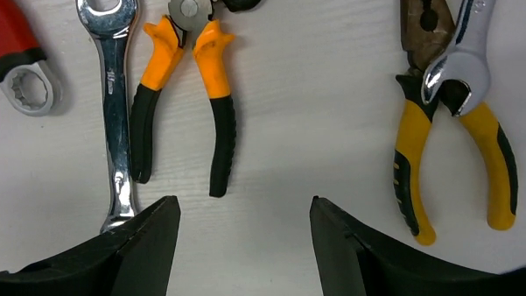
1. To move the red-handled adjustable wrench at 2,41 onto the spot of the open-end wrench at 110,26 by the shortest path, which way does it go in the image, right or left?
Right.
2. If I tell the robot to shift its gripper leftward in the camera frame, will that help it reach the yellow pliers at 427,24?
No.
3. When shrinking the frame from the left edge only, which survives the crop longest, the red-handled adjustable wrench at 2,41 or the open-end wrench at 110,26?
The open-end wrench.
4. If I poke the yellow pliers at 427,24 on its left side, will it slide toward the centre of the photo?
No.
